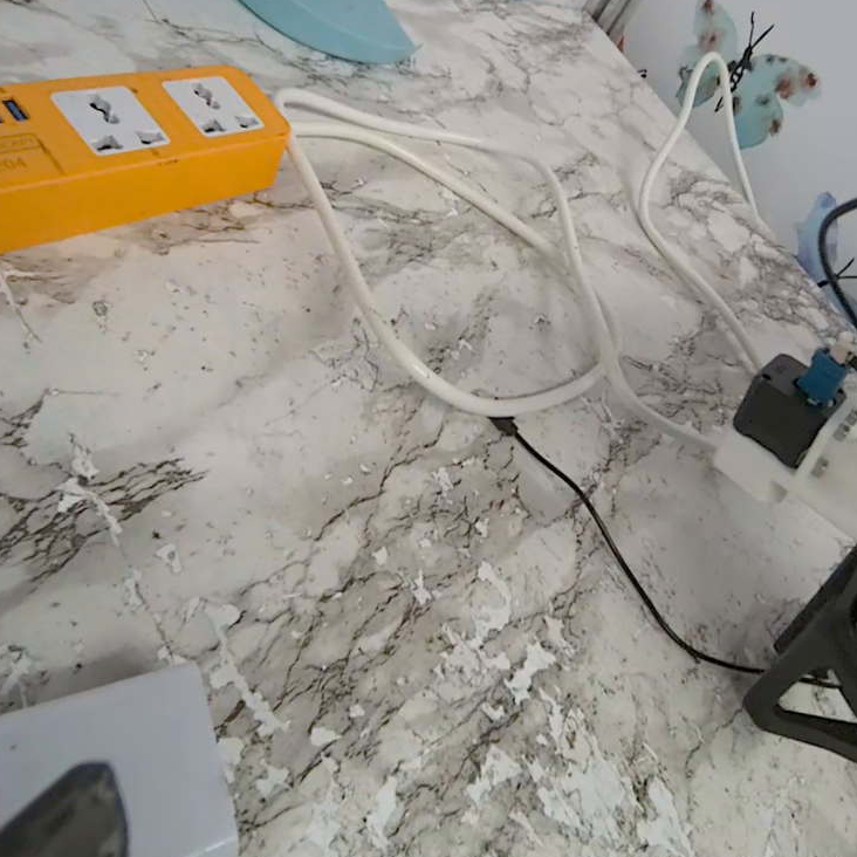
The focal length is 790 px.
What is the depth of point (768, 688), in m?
0.317
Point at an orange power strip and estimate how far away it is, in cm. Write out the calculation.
Position in the image: (9, 168)
Edges: (69, 79), (84, 232)
Apparent span = sqrt((84 - 69)^2 + (232 - 79)^2) = 154 px
Real span: about 6.0 cm
Distance = focal length * real span / apparent span = 790 * 6.0 / 154 = 30.8 cm
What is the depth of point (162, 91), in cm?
34.9
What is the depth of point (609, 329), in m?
0.466
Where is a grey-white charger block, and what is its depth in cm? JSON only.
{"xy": [134, 724], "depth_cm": 20.3}
